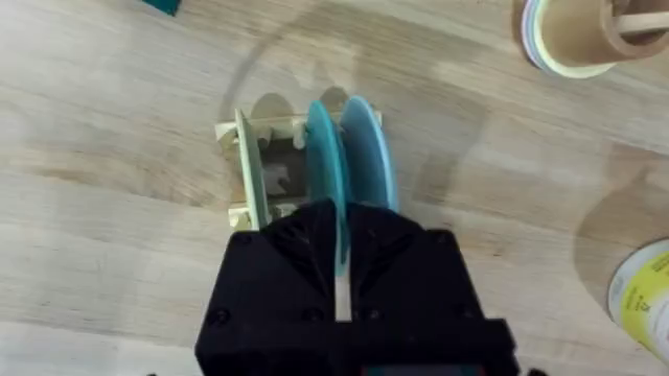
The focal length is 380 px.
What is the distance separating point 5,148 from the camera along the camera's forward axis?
287 mm

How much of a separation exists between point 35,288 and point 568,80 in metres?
0.476

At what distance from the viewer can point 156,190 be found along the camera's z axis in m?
0.306

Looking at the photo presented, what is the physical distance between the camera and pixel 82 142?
0.291 meters

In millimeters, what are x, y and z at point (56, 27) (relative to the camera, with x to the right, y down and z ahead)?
(-198, -109, 268)

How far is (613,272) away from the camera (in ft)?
1.220

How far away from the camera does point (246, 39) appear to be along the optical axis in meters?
0.282

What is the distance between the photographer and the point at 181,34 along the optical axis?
27.7cm

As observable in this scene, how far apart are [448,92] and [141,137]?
244 mm

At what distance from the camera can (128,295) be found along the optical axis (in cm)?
32.9

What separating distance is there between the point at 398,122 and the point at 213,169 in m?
0.154

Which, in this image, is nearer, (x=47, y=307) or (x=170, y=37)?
(x=170, y=37)

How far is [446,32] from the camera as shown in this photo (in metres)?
0.295

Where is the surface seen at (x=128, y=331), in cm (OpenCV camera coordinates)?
(-18.7, 13.2, 33.8)

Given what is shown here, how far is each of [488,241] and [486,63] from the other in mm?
157

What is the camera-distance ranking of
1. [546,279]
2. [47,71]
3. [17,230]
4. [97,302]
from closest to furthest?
[47,71] < [17,230] < [97,302] < [546,279]

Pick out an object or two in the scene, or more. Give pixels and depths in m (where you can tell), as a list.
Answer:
- teal plate (323,157)
- light blue plate (368,157)
- cream plate (248,166)
- dish rack (274,179): 0.312 m
- tape roll (575,38): 0.254 m

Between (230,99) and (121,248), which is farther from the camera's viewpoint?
(121,248)
